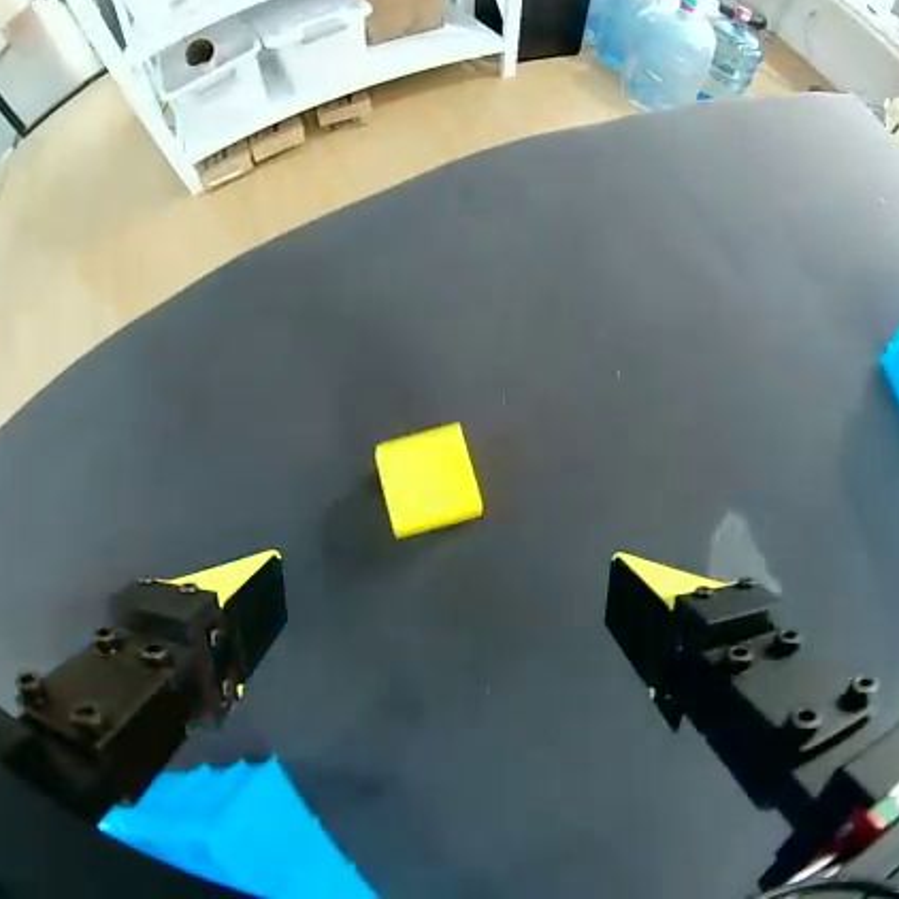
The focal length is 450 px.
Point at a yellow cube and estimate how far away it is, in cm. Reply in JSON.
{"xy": [431, 488], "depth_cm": 14.5}
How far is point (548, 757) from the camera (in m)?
0.14
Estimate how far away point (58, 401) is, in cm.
18.7
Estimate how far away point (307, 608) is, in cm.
15.9
